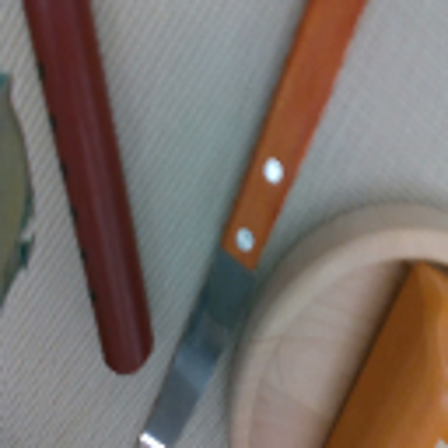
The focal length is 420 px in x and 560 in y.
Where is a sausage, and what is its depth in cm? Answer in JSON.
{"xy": [92, 176], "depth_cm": 13.6}
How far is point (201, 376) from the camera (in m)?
0.169
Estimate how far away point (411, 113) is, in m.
0.150
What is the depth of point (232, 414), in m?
0.167
